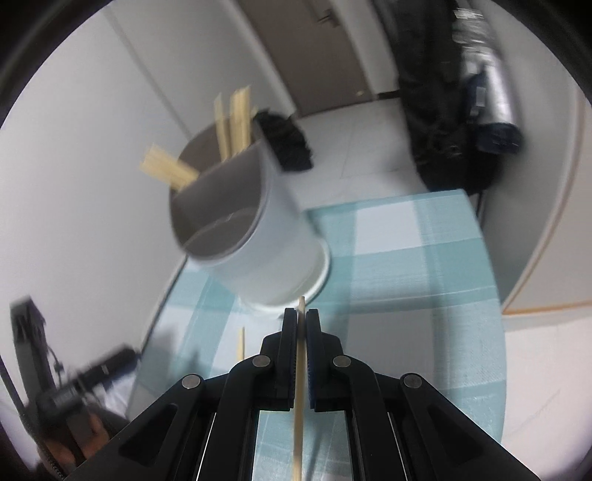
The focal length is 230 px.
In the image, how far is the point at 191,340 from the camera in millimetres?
261

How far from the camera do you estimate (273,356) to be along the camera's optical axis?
0.086m

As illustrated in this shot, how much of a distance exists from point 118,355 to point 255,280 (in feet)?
0.490

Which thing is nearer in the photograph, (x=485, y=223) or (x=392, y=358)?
(x=392, y=358)

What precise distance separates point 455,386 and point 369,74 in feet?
8.010

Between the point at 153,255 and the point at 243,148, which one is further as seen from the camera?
the point at 153,255

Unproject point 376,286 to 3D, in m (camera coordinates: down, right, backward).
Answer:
(0.029, 0.072, -0.211)

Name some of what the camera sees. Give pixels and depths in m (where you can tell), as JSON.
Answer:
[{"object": "single wooden chopstick", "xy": [300, 374]}, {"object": "black backpack", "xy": [437, 130], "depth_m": 0.276}, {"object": "white divided holder", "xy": [266, 237], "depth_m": 0.170}]

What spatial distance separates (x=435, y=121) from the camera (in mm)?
271

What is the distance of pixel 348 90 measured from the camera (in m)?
1.828

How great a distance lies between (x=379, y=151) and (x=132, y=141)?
1325 millimetres

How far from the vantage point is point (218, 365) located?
0.731 ft

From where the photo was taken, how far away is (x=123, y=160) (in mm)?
755

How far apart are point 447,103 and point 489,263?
0.821 feet

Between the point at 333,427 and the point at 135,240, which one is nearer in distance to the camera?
the point at 333,427

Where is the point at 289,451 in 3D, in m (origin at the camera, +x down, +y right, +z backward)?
(0.163, -0.011, -0.138)

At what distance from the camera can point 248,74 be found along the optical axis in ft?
5.008

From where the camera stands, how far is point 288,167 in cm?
131.5
